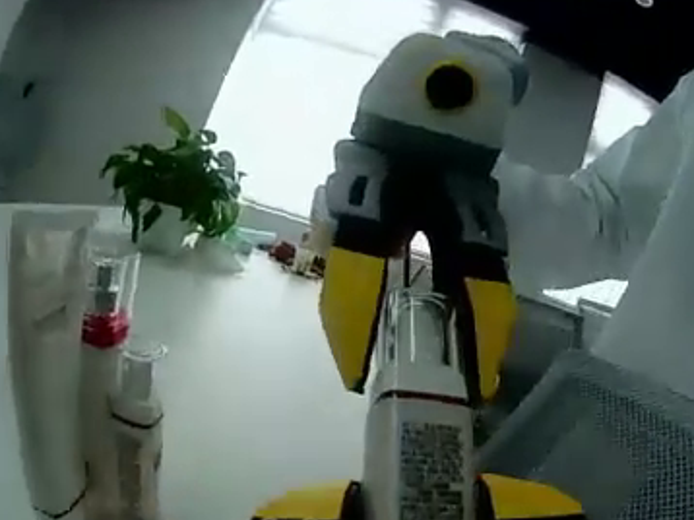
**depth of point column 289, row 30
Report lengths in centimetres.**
About 243.4 cm from the camera.

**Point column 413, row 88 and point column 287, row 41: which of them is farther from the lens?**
Looks like point column 287, row 41.

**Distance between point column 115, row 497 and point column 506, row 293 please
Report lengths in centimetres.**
Roughly 25.7 cm.

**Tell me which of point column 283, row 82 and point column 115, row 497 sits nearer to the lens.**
Looks like point column 115, row 497.

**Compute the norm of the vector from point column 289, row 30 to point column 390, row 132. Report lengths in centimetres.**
They're about 271.9 cm apart.

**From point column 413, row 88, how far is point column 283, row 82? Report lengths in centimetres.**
That's roughly 255.9 cm.

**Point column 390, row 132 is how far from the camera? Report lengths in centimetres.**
Approximately 19.5 cm.

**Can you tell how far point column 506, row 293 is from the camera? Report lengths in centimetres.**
It's roughly 14.4 cm from the lens.

